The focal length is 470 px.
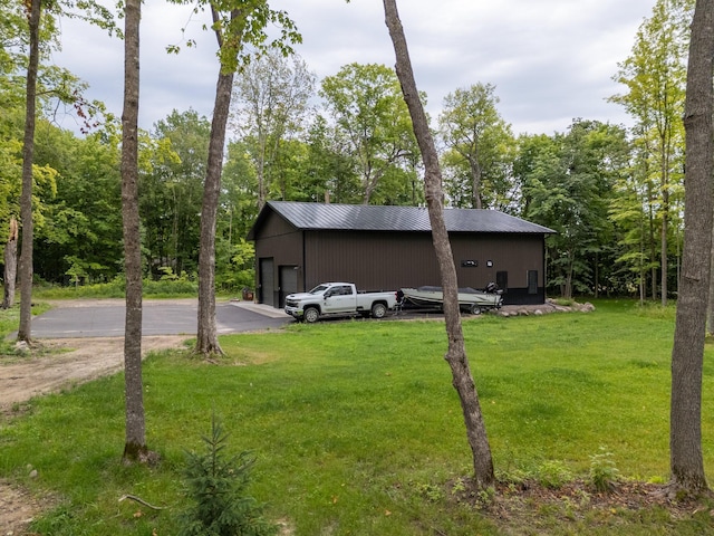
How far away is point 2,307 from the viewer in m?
18.8

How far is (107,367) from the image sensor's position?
320 inches

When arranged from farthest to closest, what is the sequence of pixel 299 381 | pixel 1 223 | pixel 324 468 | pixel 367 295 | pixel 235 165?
pixel 235 165 > pixel 1 223 > pixel 367 295 > pixel 299 381 > pixel 324 468

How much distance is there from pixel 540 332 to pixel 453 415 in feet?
30.6

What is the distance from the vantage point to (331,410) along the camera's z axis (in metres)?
5.50

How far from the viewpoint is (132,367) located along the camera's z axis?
4000 millimetres

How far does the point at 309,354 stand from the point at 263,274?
1412 cm

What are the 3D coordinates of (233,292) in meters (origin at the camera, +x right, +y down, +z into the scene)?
(-8.28, 1.61, 31.42)

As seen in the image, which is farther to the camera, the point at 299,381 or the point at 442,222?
the point at 299,381

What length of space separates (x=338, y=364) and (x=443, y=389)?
261 cm

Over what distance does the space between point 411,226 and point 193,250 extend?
74.4 feet

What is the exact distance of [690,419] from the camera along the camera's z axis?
3236mm

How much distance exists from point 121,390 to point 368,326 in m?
9.06

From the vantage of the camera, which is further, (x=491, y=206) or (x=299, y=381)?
(x=491, y=206)

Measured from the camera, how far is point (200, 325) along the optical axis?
352 inches

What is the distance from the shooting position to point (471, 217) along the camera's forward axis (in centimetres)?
2369

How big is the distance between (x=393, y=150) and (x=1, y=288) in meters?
27.1

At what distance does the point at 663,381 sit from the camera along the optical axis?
6992mm

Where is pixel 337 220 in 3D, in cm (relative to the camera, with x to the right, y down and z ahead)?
(-81, -198, 1953)

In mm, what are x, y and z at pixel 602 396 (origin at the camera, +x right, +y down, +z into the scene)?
(3237, 1695, 6156)

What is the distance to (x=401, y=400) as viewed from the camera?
5.92m

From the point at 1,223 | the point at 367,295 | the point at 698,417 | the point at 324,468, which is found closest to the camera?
the point at 698,417
